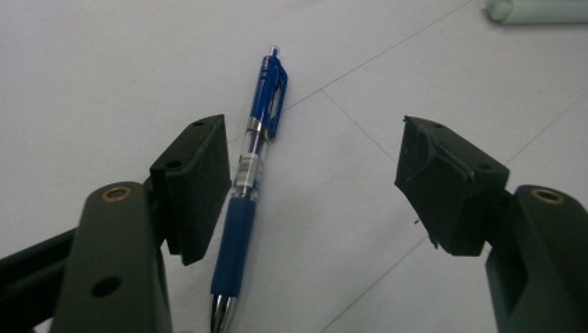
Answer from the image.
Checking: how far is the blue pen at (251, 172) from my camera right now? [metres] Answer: 0.134m
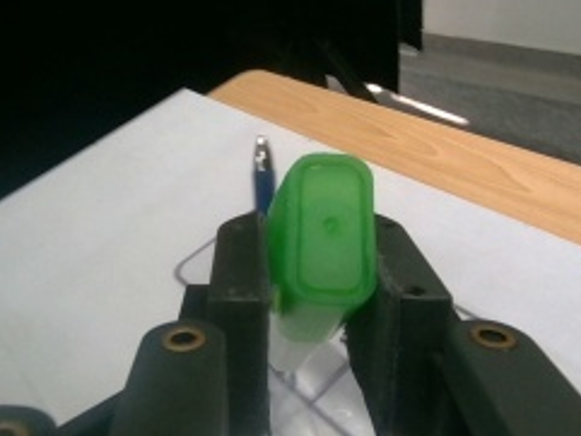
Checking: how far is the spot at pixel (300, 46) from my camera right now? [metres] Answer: 1.462m
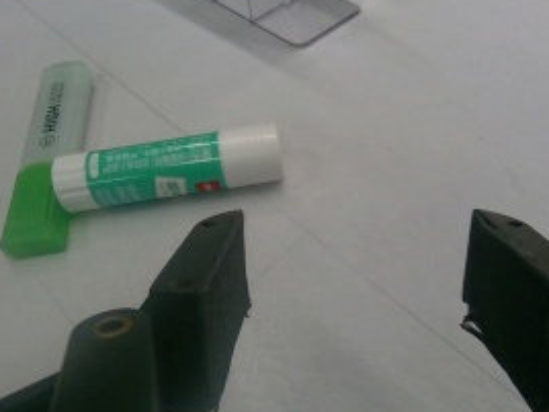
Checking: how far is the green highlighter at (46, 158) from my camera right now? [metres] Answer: 0.215m
